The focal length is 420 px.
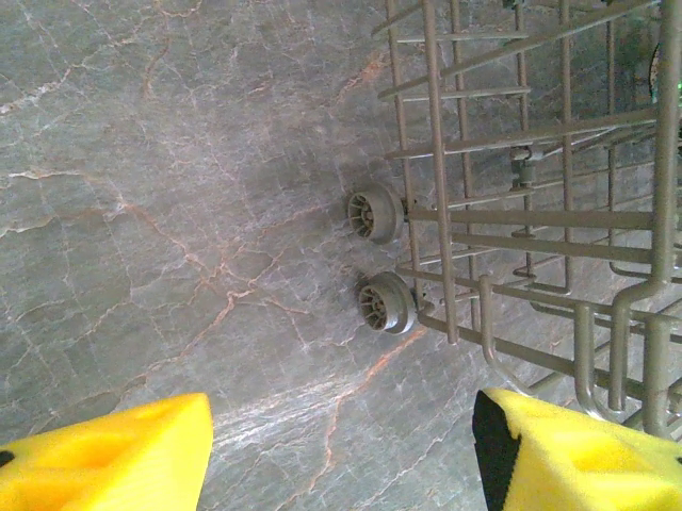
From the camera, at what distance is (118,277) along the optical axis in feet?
0.611

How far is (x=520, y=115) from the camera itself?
31.2 centimetres

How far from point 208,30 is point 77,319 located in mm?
145

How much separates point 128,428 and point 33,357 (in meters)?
0.134

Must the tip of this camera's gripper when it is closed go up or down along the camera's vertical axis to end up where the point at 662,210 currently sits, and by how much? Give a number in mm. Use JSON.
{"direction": "up", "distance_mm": 47}

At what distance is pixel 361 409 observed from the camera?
0.262m

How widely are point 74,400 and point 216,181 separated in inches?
4.60

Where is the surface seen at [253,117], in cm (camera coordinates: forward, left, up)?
(21.1, 4.2, 7.0)

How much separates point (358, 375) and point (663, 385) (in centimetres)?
16.7

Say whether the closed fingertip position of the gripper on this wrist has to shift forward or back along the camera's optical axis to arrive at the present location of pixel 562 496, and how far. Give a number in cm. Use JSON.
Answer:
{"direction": "back", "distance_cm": 3.6}

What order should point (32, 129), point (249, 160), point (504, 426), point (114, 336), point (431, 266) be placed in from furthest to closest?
1. point (431, 266)
2. point (249, 160)
3. point (114, 336)
4. point (32, 129)
5. point (504, 426)

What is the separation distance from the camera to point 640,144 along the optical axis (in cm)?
41.4

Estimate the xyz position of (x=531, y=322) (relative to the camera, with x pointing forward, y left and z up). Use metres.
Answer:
(0.346, -0.162, -0.054)

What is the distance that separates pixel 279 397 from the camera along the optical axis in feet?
0.762

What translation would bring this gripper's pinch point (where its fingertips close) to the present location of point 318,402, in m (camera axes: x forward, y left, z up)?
(0.152, 0.012, -0.051)

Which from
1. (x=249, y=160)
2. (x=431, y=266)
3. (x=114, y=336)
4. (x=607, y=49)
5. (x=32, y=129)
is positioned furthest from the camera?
(x=607, y=49)

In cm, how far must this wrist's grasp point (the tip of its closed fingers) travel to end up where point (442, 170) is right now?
11.6

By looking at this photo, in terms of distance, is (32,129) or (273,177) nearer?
(32,129)

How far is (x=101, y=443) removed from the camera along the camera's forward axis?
72 millimetres

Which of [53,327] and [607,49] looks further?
[607,49]

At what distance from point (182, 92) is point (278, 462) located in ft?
0.660

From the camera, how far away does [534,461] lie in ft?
0.213

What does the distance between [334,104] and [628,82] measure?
32.7cm

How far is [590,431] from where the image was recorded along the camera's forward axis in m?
0.070

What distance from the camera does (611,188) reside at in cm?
37.3

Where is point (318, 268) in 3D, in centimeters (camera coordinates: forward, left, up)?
(23.8, 1.0, -0.7)

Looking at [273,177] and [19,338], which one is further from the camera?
[273,177]
